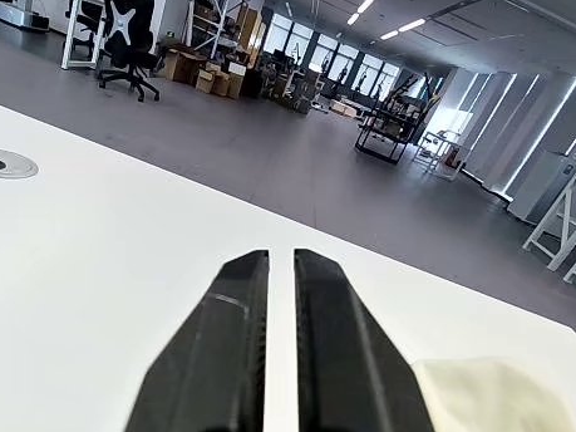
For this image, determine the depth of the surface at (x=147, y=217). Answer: That's 35.8 cm.
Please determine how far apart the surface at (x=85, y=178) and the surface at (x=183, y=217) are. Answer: ~10.3 cm
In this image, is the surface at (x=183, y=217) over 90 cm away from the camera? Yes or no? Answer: no
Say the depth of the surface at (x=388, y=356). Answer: Maybe 6.3 cm.
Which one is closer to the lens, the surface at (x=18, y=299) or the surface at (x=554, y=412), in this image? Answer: That's the surface at (x=18, y=299).
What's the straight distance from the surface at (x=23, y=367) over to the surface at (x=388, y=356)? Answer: That's roughly 19.9 cm.
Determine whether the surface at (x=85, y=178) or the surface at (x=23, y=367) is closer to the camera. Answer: The surface at (x=23, y=367) sits closer.
